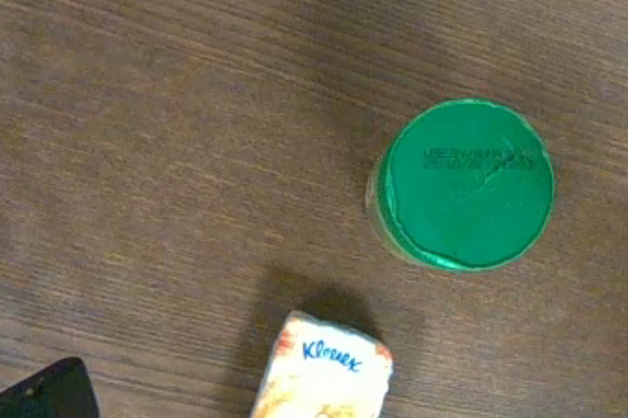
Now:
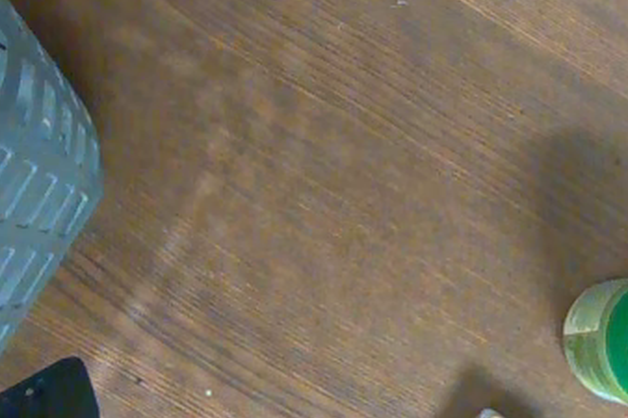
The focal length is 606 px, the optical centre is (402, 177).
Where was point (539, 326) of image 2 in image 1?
[341, 205]
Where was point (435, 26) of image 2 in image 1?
out of view
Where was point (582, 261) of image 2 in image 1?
[377, 121]
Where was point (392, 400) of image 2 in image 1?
[186, 327]
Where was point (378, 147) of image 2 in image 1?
[105, 47]
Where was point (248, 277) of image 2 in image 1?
out of view
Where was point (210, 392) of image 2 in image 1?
out of view
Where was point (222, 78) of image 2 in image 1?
out of view
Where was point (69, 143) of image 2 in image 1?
out of view
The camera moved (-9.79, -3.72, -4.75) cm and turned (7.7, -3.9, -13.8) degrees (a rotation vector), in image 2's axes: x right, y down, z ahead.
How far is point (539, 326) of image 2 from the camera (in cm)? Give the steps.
In image 1: (341, 205)
Lens distortion: small
With the camera's turn undone = (341, 205) rotated by (-7.7, 3.9, 13.8) degrees = (367, 276)
Parallax in x = 367 - 539 = -172 px
Pixels from centre = 367 - 402 = -35 px
Depth = (focal length * move right - pixels from centre * move ahead) / parallax = (606 * (-9.79) - (-35) * (-4.75)) / (-172) = (-5932.74 - 166.25) / (-172) = -6098.99 / (-172) = 35.5 cm
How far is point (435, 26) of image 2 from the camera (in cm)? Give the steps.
In image 1: out of view, so can't triangulate
Depth by eye: about 38.6 cm
